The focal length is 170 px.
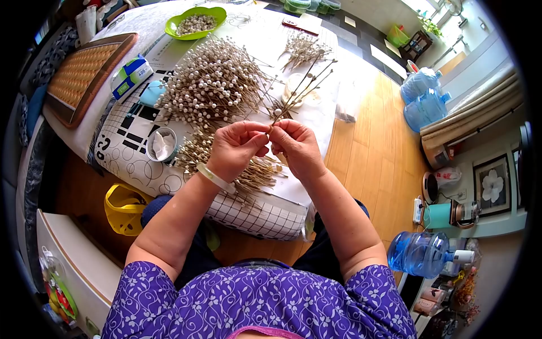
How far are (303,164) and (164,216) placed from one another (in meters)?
0.240

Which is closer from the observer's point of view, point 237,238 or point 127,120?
point 127,120

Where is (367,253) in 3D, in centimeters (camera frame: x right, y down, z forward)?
(18.1, 15.7, 24.9)

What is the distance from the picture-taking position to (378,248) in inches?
9.88

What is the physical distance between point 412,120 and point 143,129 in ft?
5.697

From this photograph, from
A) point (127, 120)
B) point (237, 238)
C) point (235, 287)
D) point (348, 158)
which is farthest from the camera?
point (348, 158)

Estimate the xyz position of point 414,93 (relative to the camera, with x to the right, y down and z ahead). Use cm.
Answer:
(129.6, -64.9, 100.8)

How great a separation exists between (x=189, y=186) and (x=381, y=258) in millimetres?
355

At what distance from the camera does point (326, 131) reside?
1.507 ft

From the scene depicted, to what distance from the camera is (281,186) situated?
0.395m

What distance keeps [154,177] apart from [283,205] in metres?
0.320

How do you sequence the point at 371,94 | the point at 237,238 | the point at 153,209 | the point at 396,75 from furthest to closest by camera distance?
the point at 396,75 > the point at 371,94 > the point at 237,238 > the point at 153,209

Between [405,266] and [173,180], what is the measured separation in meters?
1.161

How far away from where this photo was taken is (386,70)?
4.051 feet

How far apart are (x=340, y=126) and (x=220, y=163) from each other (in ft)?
2.880

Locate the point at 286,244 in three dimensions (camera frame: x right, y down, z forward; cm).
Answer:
(8.6, 35.7, 74.0)

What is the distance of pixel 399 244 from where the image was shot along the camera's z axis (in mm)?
714

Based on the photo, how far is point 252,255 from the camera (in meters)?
0.715

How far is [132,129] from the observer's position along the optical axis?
14.50 inches

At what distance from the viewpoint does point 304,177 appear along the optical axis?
0.290 meters

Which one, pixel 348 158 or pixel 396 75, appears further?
pixel 396 75

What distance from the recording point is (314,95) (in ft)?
1.547

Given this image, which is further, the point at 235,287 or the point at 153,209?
the point at 153,209
